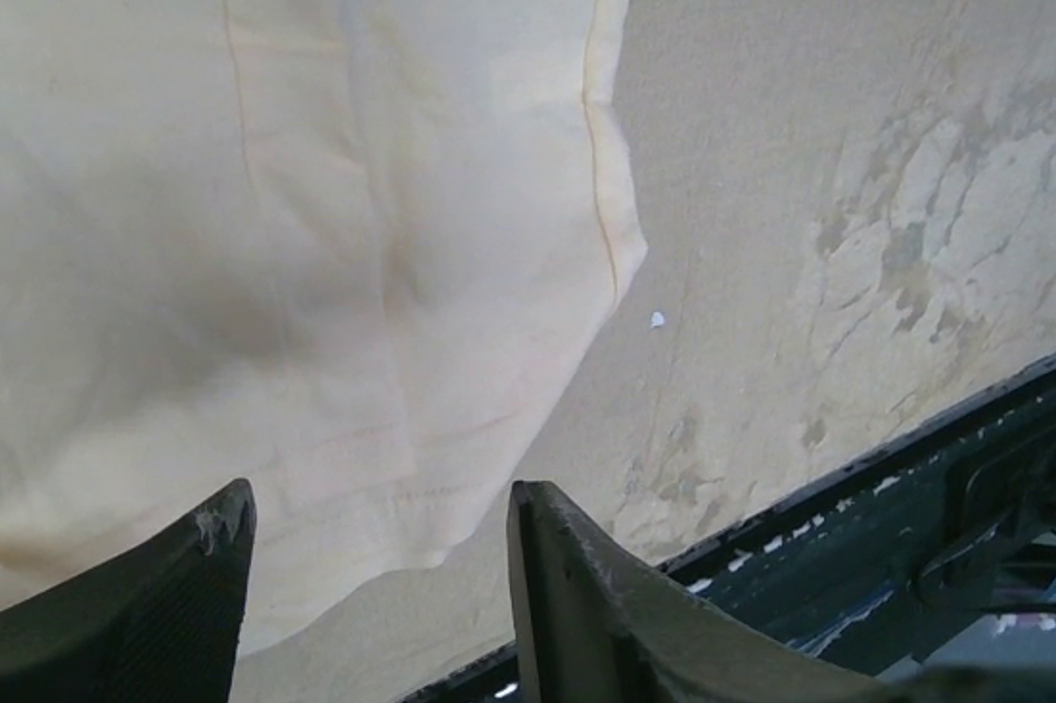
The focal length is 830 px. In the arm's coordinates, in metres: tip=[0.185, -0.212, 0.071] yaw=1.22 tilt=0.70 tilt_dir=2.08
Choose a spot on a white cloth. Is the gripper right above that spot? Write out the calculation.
White cloth: pixel (127, 181)
Where the gripper would land: (282, 391)
Offset right in the image ~ -0.031 m
Offset up in the image ~ 0.052 m
Image right, in the arm's axes = (cos(yaw), sin(yaw)) = (cos(1.22), sin(1.22)) = (0.344, 0.939)
Image up, in the arm's axes = (-sin(yaw), cos(yaw)) = (-0.939, 0.344)
Move = offset right * image right + offset up * image up = -0.031 * (0.344, 0.939) + 0.052 * (-0.939, 0.344) = (-0.059, -0.011) m
Goal = tip + move = (0.185, -0.212) + (-0.059, -0.011) = (0.126, -0.223) m
Length of the move = sqrt((-0.059)**2 + (-0.011)**2) = 0.060 m
Lined up (within 0.02 m)? 0.060 >= 0.02, so no
